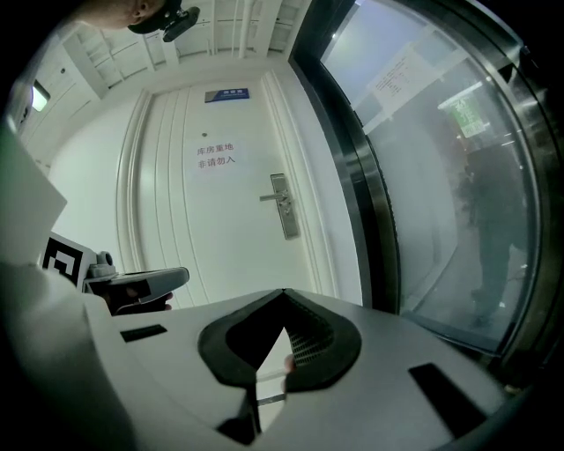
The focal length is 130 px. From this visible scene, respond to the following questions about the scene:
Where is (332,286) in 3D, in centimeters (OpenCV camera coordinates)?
(25.9, 32.7, 63.6)

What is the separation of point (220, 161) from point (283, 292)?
0.686 metres

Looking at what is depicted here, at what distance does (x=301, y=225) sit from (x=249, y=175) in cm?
35.4

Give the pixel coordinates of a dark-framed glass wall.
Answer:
(422,176)

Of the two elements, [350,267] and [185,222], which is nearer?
[185,222]

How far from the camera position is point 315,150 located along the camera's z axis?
0.683 meters

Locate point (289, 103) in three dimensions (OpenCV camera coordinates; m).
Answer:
(0.039, -0.780, 0.677)

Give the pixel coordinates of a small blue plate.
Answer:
(226, 93)

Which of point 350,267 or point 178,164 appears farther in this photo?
point 350,267

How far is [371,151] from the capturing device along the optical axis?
579mm

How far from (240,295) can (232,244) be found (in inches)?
9.72

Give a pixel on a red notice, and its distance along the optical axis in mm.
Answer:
[217, 157], 585 mm

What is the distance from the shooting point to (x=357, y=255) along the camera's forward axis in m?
0.700

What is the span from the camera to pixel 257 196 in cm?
62.6

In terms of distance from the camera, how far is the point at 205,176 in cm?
56.7

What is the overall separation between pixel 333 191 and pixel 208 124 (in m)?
0.797

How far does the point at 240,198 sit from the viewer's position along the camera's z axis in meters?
0.604

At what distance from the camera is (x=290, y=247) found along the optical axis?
0.649 metres

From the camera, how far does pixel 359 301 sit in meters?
0.683
